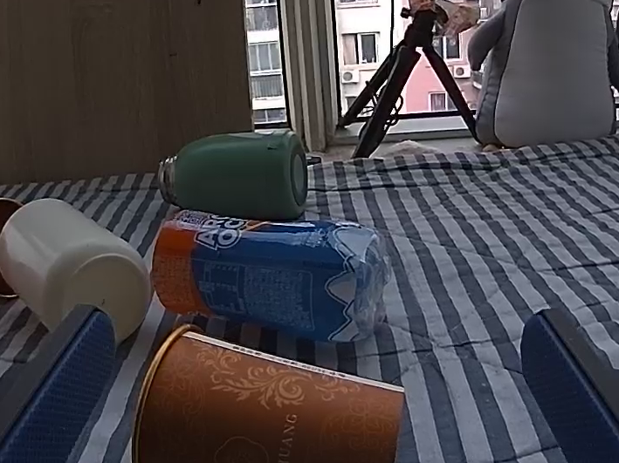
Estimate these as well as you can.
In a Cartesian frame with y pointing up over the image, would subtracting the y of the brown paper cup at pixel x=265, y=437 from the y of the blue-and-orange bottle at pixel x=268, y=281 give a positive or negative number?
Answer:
positive
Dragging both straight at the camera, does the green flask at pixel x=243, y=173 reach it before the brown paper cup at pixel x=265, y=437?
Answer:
no
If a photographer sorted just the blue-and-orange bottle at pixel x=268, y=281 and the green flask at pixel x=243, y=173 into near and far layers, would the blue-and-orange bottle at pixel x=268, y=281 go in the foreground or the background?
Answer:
the foreground
